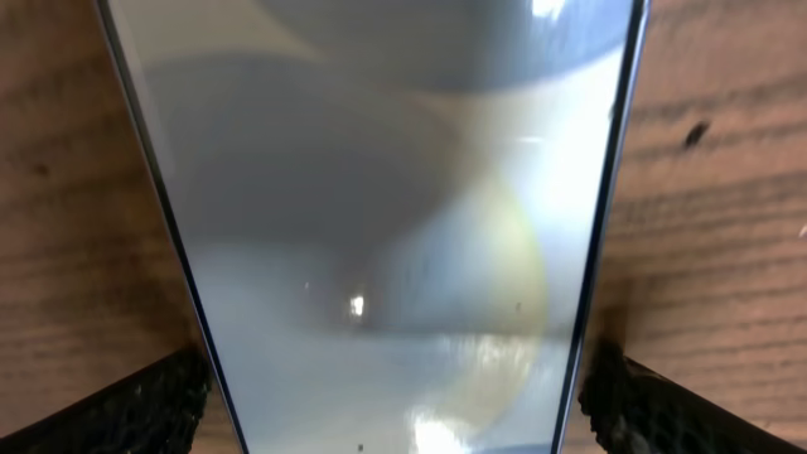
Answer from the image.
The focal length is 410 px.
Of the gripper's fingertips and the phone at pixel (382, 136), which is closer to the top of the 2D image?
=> the phone at pixel (382, 136)
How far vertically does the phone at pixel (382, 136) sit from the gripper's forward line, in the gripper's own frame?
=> 0.06 meters up
